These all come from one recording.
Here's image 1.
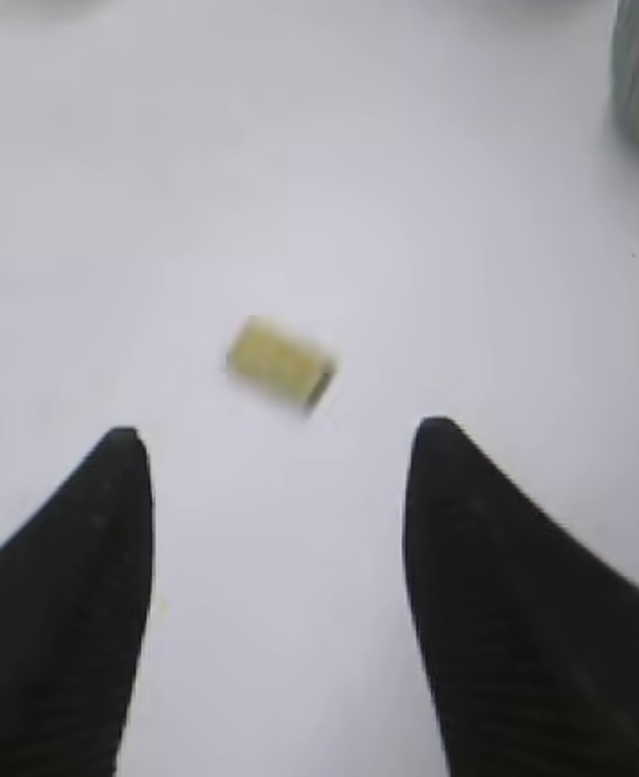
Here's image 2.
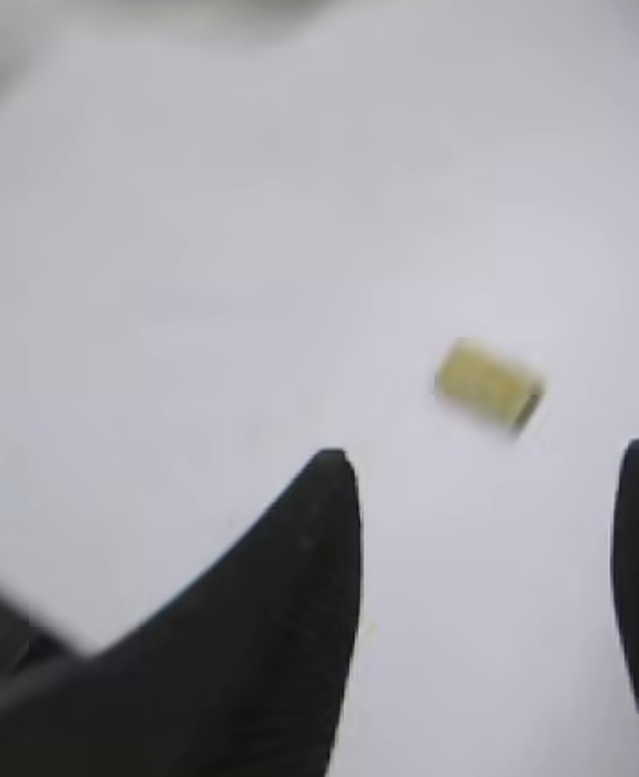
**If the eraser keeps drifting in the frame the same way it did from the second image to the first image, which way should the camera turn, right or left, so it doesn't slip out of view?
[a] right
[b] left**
[b]

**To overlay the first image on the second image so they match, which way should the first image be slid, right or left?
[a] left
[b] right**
[b]

